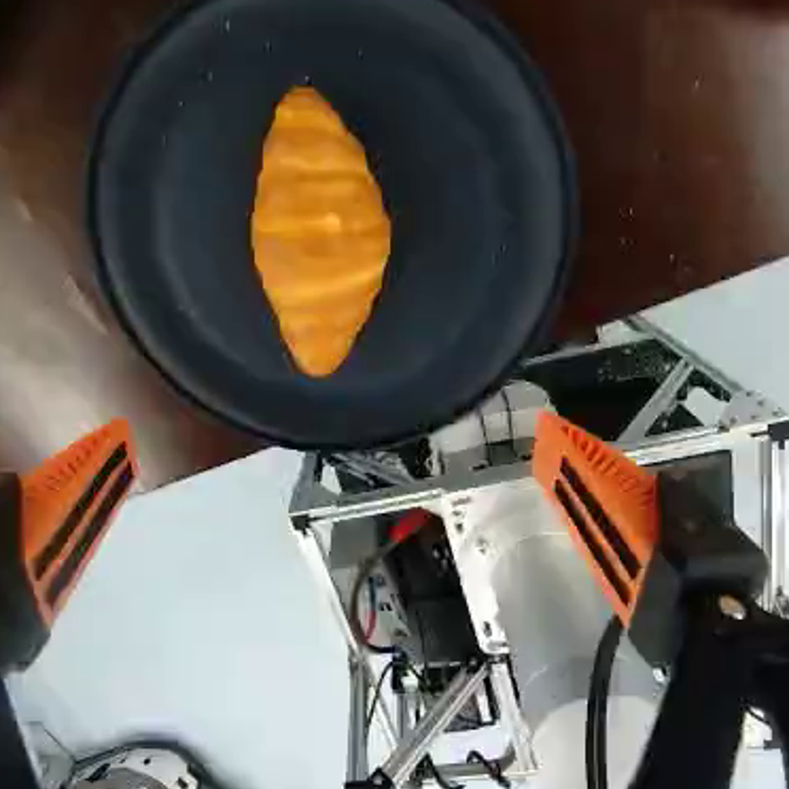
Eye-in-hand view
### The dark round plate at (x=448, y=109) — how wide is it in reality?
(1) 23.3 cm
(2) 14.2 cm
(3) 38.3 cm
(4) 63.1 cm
(1)

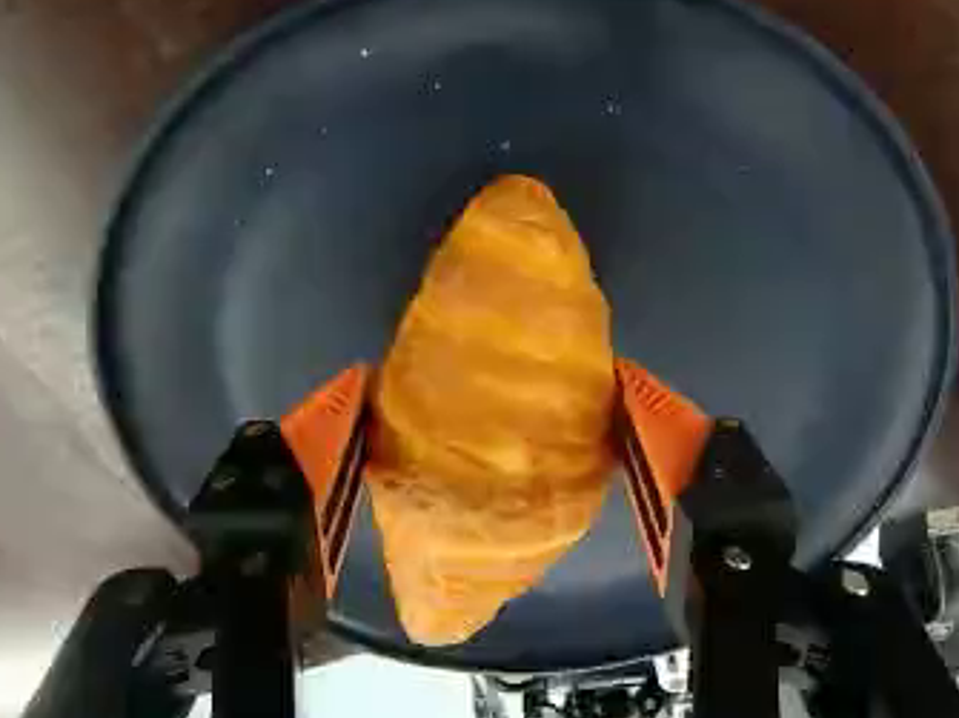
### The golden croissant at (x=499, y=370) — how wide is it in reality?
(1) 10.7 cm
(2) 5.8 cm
(2)

